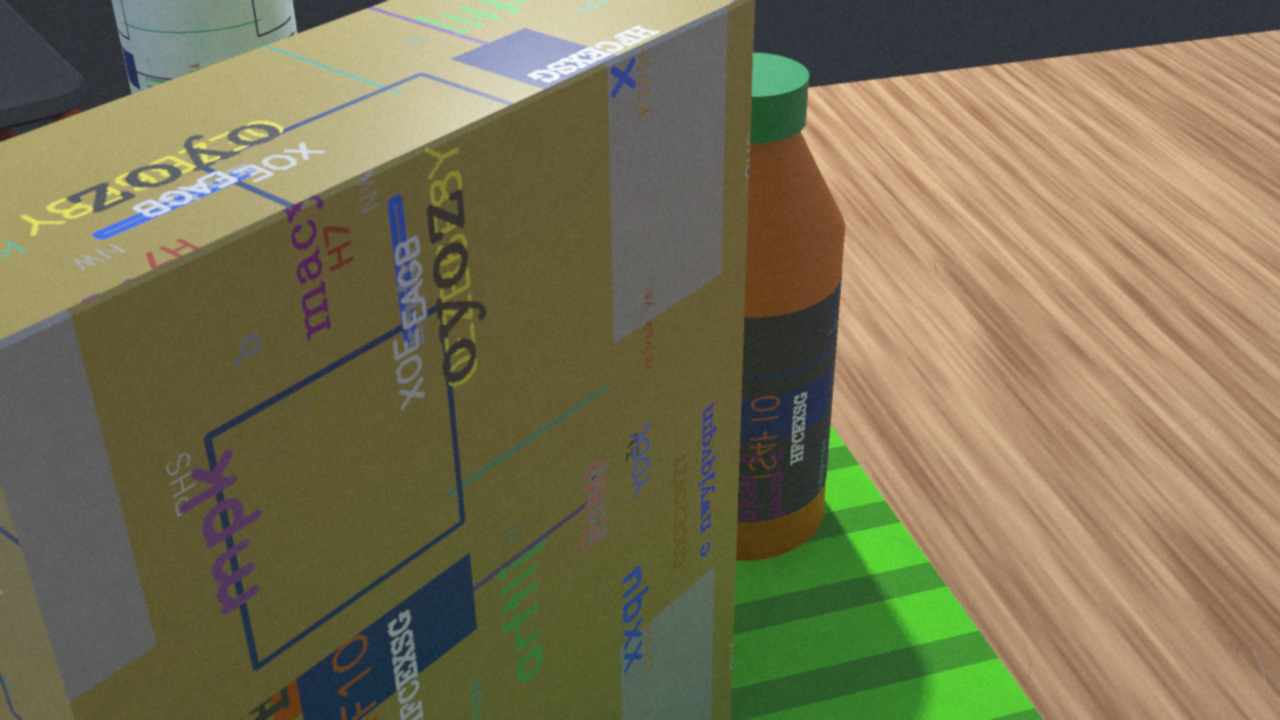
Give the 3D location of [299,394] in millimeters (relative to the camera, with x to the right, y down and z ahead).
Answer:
(-51, 5, 219)

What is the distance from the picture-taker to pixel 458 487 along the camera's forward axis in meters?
0.257

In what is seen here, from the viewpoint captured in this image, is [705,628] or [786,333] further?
[786,333]

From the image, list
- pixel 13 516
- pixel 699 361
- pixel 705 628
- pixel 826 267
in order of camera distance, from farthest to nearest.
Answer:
1. pixel 826 267
2. pixel 705 628
3. pixel 699 361
4. pixel 13 516

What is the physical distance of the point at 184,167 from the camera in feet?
0.710

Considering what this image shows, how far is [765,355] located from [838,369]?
13.4 centimetres

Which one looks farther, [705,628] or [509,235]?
[705,628]

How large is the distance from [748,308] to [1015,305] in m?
0.208

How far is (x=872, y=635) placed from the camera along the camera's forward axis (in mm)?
412

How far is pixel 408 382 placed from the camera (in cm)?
23.7

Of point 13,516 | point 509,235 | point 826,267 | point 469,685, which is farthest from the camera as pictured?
point 826,267

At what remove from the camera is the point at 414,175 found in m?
0.222

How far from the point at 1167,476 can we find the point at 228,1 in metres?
0.368

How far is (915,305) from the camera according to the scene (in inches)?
22.24

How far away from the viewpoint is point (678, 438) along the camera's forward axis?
31.2cm

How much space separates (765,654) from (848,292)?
0.205 metres

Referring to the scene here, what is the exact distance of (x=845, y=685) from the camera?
39.6 cm

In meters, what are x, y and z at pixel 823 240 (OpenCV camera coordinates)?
(0.049, -0.032, 0.392)

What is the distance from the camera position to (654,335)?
0.291 metres

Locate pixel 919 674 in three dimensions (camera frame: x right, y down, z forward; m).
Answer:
(0.076, 0.086, 0.399)

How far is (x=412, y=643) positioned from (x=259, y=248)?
90mm

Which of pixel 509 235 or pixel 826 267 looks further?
pixel 826 267

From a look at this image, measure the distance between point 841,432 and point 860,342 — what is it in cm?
5.8
